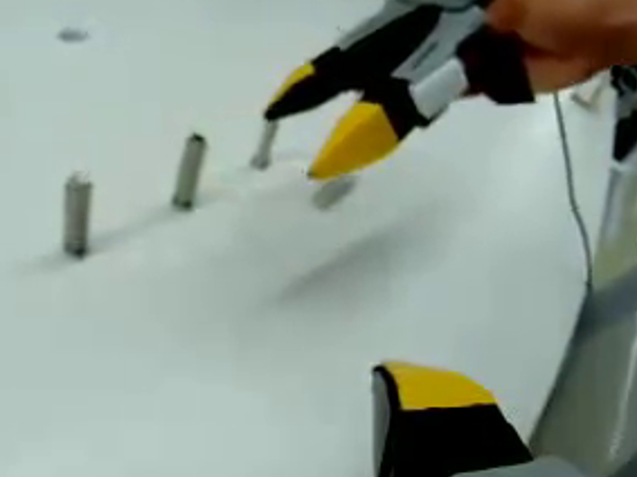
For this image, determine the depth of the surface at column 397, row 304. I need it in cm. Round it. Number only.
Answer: 33
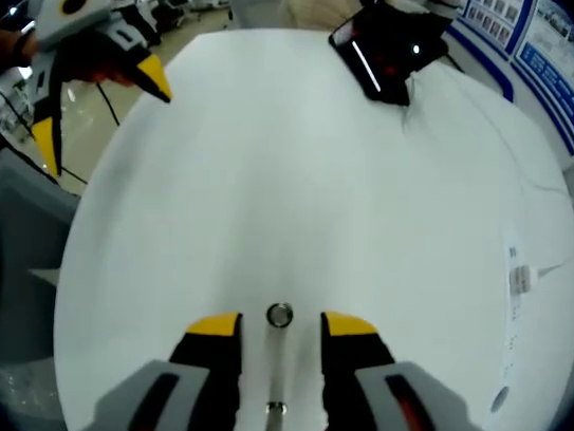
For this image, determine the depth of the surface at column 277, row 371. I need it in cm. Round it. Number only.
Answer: 15
